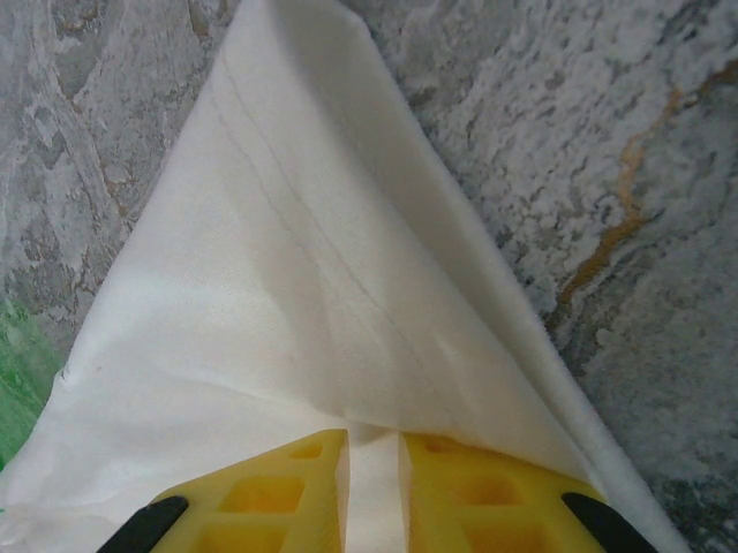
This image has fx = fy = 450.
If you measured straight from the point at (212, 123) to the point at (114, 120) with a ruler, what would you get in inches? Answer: Straight line: 2.0 inches.
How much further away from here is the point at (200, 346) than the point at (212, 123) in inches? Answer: by 1.2 inches
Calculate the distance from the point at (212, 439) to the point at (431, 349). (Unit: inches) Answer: 3.7 inches
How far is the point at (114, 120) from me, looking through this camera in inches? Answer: The depth is 4.9 inches.
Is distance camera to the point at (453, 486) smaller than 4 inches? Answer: Yes.
